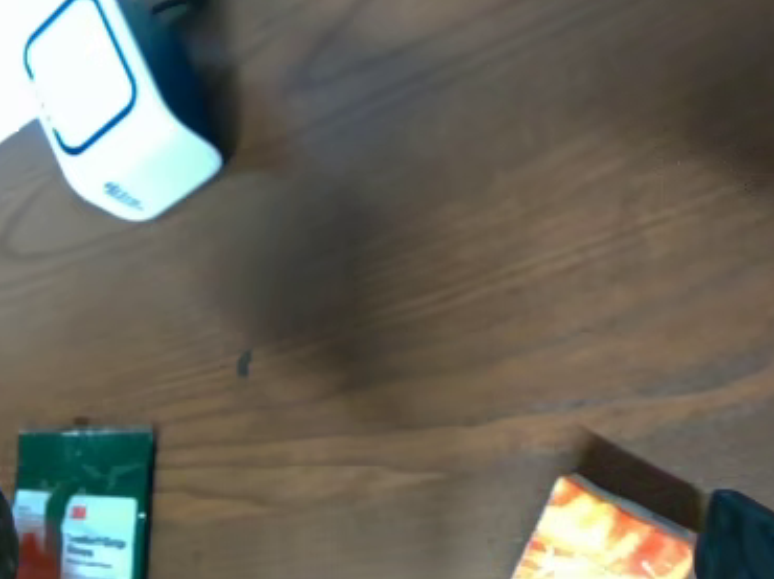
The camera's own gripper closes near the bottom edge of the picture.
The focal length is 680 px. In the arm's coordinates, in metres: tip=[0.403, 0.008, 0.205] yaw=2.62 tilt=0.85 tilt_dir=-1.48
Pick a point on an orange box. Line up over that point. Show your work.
Orange box: at (607, 559)
Going straight down, the gripper lands at: (634, 502)
Offset right in the image: about -0.008 m
Offset up in the image: about -0.020 m
Image right, in the arm's axes = (cos(yaw), sin(yaw)) = (cos(2.62), sin(2.62)) = (-0.867, 0.498)
Image up, in the arm's axes = (-sin(yaw), cos(yaw)) = (-0.498, -0.867)
Move = offset right * image right + offset up * image up = -0.008 * (-0.867, 0.498) + (-0.020) * (-0.498, -0.867) = (0.017, 0.013) m
Goal = tip + move = (0.403, 0.008) + (0.017, 0.013) = (0.420, 0.021) m
Length of the move = sqrt(0.017^2 + 0.013^2) = 0.021 m
Already lined up (within 0.02 m)? 0.021 >= 0.02, so no
